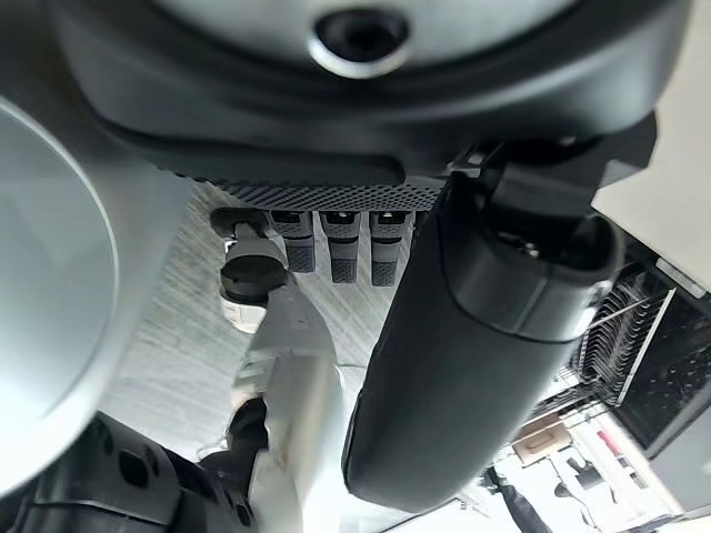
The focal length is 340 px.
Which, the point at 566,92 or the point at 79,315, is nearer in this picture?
the point at 566,92

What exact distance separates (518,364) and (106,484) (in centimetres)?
19.3

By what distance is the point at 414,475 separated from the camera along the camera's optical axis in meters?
0.086

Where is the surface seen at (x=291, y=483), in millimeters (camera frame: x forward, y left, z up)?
(280, 65, -168)

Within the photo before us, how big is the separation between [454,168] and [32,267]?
98mm

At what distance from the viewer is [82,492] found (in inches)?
5.73

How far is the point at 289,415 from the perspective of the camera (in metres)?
0.316

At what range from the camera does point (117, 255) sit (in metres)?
0.085

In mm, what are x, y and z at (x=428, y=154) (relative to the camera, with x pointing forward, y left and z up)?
(62, -11, 23)

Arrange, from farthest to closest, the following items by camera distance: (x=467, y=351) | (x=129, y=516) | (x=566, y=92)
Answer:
(x=129, y=516) > (x=467, y=351) > (x=566, y=92)

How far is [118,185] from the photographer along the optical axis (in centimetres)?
7.8

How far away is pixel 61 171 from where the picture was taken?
0.227ft

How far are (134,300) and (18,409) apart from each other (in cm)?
4.2

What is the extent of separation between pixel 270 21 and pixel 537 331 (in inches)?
2.55

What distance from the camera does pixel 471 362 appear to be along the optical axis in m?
0.071

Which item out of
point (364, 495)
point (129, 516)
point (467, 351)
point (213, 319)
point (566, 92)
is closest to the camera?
point (566, 92)

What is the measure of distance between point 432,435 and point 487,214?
0.173 ft

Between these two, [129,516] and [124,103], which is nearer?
[124,103]

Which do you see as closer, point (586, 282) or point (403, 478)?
point (586, 282)

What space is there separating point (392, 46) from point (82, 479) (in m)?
0.203

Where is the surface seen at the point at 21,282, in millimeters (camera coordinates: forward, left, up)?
(79, 82, 0)

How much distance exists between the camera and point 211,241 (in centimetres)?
74.6

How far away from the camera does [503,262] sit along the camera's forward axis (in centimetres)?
5.9
